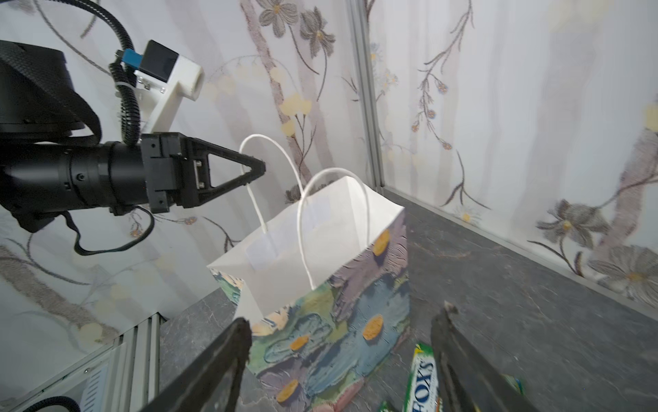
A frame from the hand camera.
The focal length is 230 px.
<question>How much distance lies between point (x=573, y=69) and point (x=129, y=244), point to point?
(a) 83.4 cm
(b) 43.5 cm
(c) 22.7 cm
(d) 11.9 cm</question>
<answer>a</answer>
<question>How much distance lies between point (x=538, y=323) and point (x=579, y=172), point to point?
(a) 7.7 cm
(b) 13.8 cm
(c) 24.7 cm</question>
<answer>c</answer>
<question>How much distance lies between point (x=235, y=218) and point (x=229, y=220), point to point (cm)?</question>
<answer>1.7 cm</answer>
<question>Compute the depth of point (x=579, y=172) in camera coordinates.
(a) 56.7 cm
(b) 39.5 cm</question>
<answer>b</answer>
<question>Distance of point (x=573, y=69) from camera < 17 cm?
(a) Yes
(b) No</question>
<answer>b</answer>
<question>Of point (x=229, y=220) and point (x=352, y=390), which one is farther from the camera?
(a) point (x=229, y=220)
(b) point (x=352, y=390)</question>
<answer>a</answer>
<question>Estimate how far from the lens point (x=129, y=244) is.
(a) 47.2 cm
(b) 14.8 cm
(c) 8.3 cm
(d) 26.5 cm</question>
<answer>a</answer>
